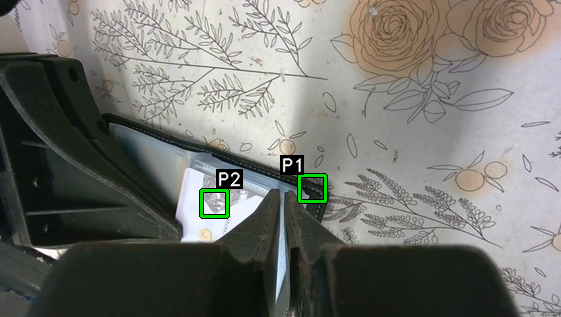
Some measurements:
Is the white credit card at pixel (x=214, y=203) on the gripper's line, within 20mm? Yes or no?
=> no
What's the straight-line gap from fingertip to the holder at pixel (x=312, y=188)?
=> around 19mm
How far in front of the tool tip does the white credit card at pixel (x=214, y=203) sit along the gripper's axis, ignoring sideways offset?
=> around 7mm
